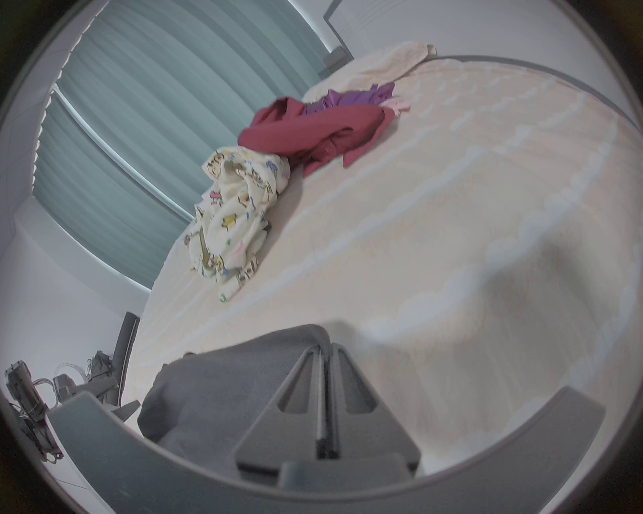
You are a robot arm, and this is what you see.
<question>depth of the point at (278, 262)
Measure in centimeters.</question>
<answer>around 18.2 centimeters</answer>
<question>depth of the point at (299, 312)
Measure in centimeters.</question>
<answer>around 13.2 centimeters</answer>
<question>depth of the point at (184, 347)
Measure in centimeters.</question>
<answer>around 22.0 centimeters</answer>
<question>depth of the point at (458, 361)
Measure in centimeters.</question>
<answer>around 6.1 centimeters</answer>
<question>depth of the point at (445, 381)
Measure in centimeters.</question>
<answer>around 6.0 centimeters</answer>
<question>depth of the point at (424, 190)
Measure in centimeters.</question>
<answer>around 12.2 centimeters</answer>
